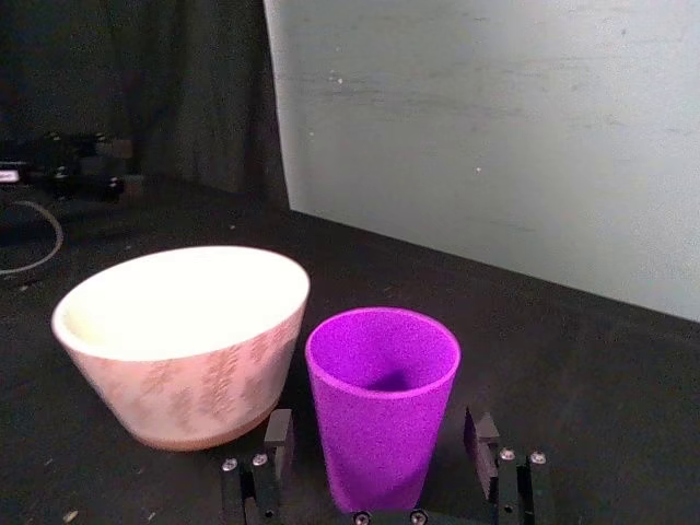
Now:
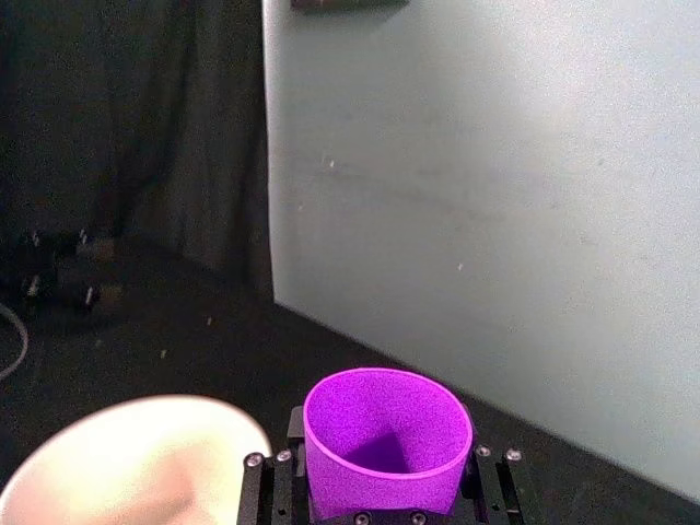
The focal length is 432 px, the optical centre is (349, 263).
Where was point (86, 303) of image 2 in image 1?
[112, 187]
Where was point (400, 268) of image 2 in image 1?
[417, 180]
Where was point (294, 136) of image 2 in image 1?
[299, 58]
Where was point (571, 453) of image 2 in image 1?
[601, 304]
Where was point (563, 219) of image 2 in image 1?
[584, 101]
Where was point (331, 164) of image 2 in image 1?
[339, 81]
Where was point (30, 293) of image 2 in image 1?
[57, 180]
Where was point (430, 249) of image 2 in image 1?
[446, 156]
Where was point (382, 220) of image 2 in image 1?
[395, 133]
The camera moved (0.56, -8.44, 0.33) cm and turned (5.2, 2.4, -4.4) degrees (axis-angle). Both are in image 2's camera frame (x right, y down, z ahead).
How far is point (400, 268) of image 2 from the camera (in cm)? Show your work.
In image 1: (417, 180)
Lens distortion: small
Without the rotation = (417, 180) rotated by (-5.2, -2.4, 4.4) degrees = (402, 225)
Disparity in y = 225 - 268 = -43 px
Pixels from centre = 225 - 263 = -38 px
Depth = (focal length * move down - pixels from centre * move ahead) / disparity = (432 * (-8.44) - (-38) * 0.33) / (-43) = (-3646.08 - (-12.54)) / (-43) = -3633.54 / (-43) = 84.5 cm
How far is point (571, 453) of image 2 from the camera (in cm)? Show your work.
In image 1: (601, 304)
Lens distortion: small
Without the rotation = (601, 304) rotated by (-5.2, -2.4, 4.4) degrees = (575, 361)
Disparity in y = 361 - 453 = -92 px
Pixels from centre = 361 - 263 = 98 px
Depth = (focal length * move down - pixels from centre * move ahead) / disparity = (432 * (-8.44) - 98 * 0.33) / (-92) = (-3646.08 - 32.34) / (-92) = -3678.42 / (-92) = 40.0 cm
